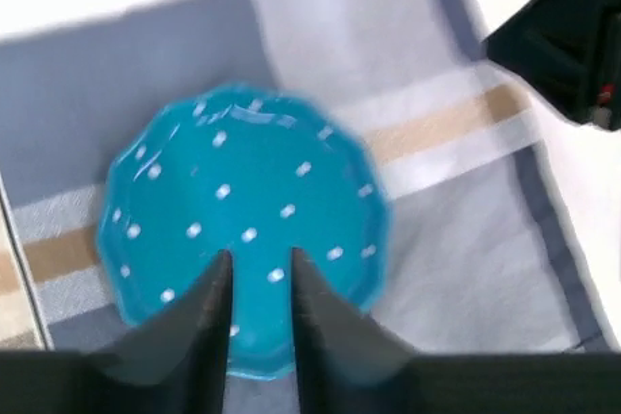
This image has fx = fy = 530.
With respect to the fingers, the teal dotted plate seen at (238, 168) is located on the left.
